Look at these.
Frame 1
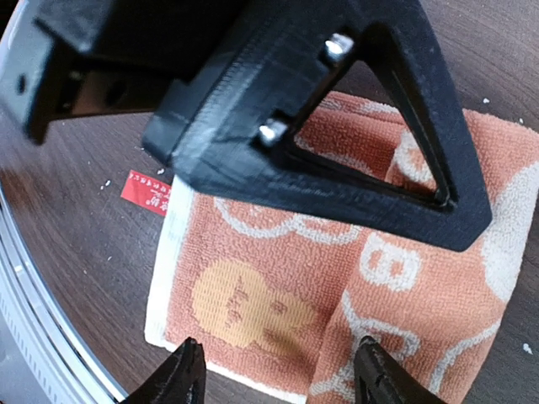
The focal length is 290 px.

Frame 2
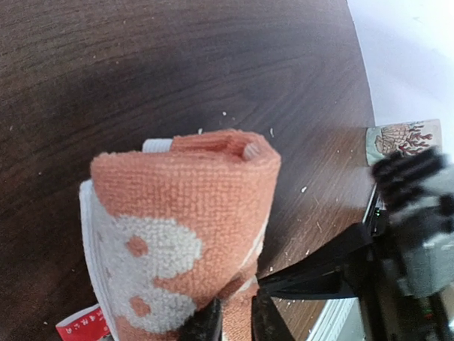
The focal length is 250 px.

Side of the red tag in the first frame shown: left.
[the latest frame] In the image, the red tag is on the left.
